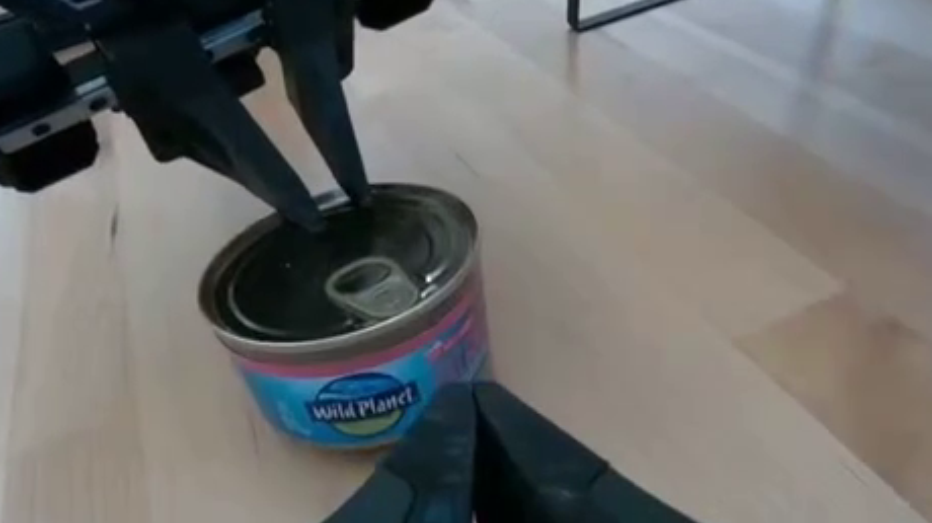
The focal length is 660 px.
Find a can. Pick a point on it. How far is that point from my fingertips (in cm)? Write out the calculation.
Where the fingertips would meet: pixel (467, 419), depth ≈ 10.9 cm
Can: pixel (341, 307), depth ≈ 18.5 cm
Ahead = object depth − fingertip depth = 18.5 − 10.9 = 7.6 cm
Right of the fingertips ≈ -2.8 cm
Down from the fingertips ≈ -1.8 cm
Straight-line distance = √(ahead² + right² + down²) = √(7.6² + (-2.8)² + (-1.8)²) = 8.3 cm
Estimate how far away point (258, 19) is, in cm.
23.3
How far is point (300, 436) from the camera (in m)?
0.20
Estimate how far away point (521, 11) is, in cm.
42.9
